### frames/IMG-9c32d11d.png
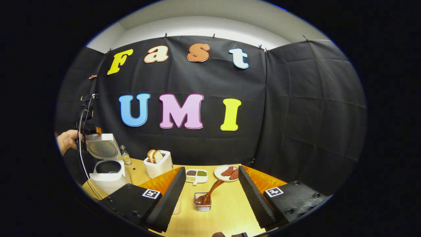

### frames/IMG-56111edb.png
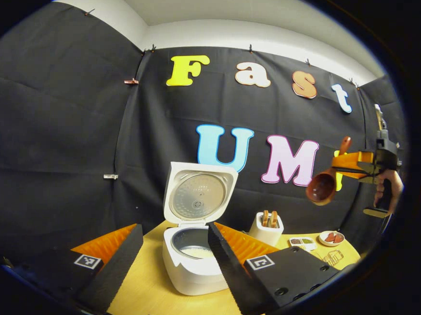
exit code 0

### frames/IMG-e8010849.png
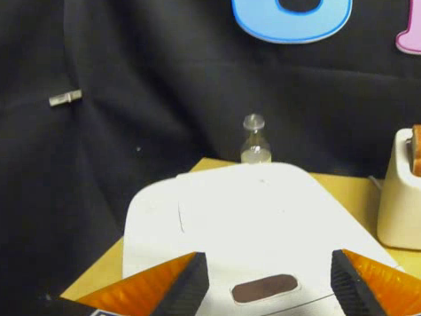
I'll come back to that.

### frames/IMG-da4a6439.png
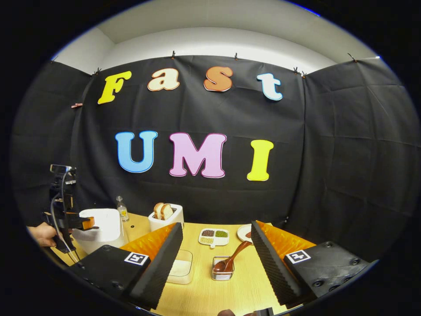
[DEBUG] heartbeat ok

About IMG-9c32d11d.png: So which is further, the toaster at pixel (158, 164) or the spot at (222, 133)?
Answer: the spot at (222, 133)
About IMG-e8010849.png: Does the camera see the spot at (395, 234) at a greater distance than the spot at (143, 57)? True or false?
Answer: false
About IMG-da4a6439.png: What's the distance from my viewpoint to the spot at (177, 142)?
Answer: roughly 0.887 m
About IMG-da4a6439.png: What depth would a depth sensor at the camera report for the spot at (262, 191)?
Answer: roughly 0.923 m
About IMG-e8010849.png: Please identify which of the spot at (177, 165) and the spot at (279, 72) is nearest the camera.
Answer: the spot at (279, 72)
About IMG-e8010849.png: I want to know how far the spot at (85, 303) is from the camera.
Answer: roughly 0.095 m
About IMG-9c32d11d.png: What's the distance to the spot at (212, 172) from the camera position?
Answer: roughly 0.688 m
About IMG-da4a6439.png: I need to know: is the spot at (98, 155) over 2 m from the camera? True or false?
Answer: false
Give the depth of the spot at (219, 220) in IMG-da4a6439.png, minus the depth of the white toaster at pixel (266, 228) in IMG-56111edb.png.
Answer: 0.392 m
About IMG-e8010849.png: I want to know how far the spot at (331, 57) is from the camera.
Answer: roughly 0.548 m
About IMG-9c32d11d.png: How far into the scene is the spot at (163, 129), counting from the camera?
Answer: roughly 0.816 m
